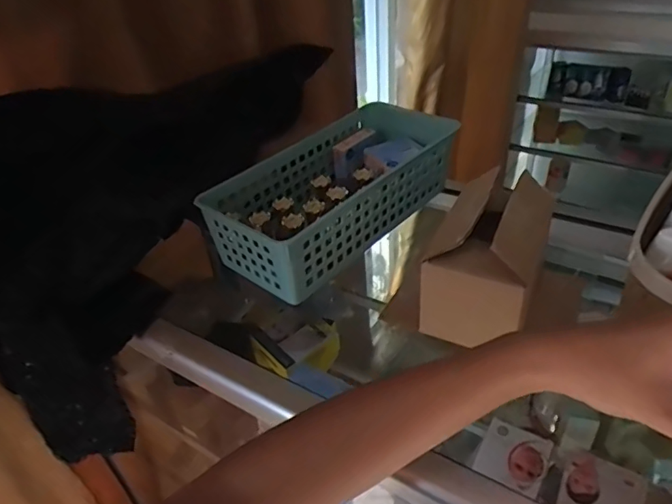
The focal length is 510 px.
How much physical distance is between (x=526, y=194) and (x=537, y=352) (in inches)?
6.66

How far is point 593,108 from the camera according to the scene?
168.0cm

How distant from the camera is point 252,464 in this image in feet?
1.04

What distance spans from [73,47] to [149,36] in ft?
0.53

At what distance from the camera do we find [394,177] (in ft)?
1.75

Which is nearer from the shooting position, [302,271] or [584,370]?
[584,370]

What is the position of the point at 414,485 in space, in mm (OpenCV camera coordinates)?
(54, 162, 353)

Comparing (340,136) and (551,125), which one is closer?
(340,136)

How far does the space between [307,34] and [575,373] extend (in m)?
0.73

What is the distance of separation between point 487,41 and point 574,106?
1.606 ft

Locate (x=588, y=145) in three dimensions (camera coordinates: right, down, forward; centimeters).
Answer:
(85.6, -36.0, 173.4)

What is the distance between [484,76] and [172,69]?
2.976ft

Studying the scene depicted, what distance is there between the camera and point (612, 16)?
156.6 cm

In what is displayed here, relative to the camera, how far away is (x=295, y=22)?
0.82m

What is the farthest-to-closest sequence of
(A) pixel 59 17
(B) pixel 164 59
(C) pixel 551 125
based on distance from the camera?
(C) pixel 551 125 > (B) pixel 164 59 > (A) pixel 59 17

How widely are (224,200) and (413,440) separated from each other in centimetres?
32.7

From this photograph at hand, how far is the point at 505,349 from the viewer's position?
308 mm

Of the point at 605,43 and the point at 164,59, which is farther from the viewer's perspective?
the point at 605,43

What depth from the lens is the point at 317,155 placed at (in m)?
0.61

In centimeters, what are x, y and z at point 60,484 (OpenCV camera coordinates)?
(-39.3, 33.1, 72.4)

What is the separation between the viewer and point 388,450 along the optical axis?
1.057 ft

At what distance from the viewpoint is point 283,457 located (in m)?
0.32

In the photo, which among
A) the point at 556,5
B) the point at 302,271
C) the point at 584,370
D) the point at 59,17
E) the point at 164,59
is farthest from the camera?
the point at 556,5
